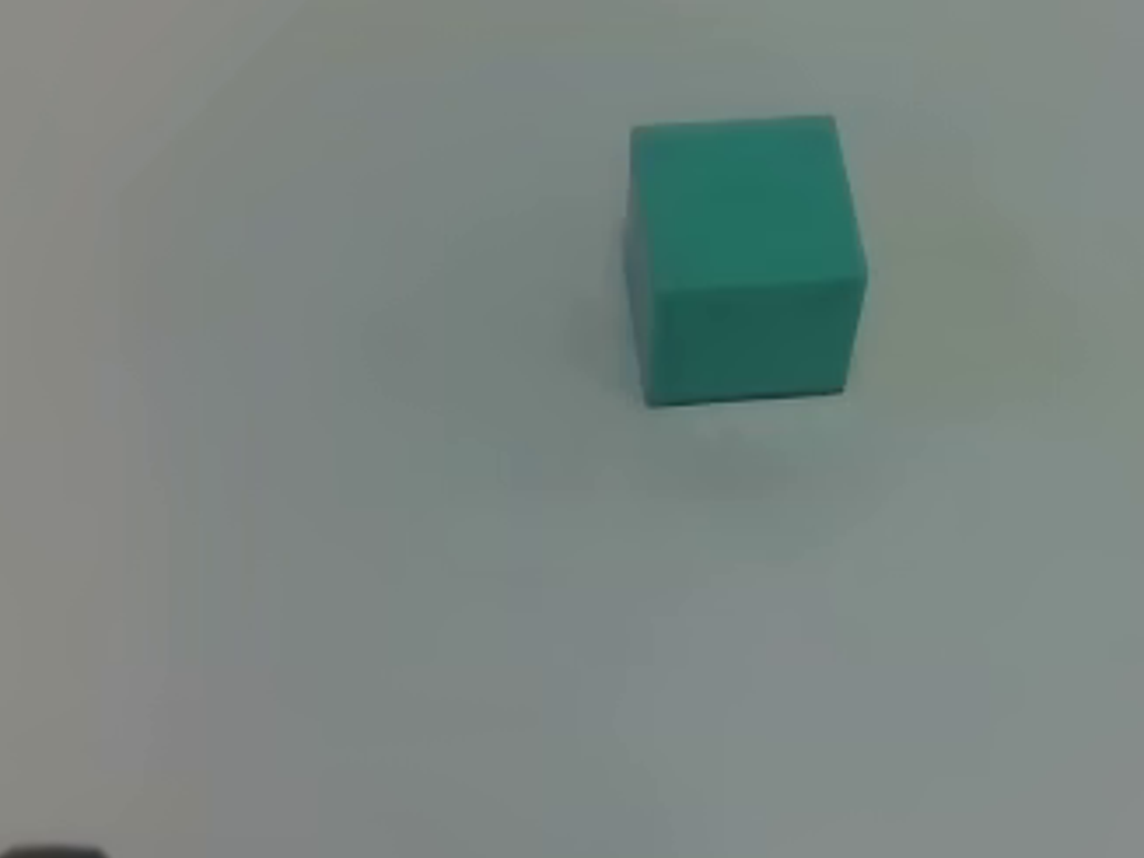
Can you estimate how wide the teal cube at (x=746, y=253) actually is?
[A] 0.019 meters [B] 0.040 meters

B

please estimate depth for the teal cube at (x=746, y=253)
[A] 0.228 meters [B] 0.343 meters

B

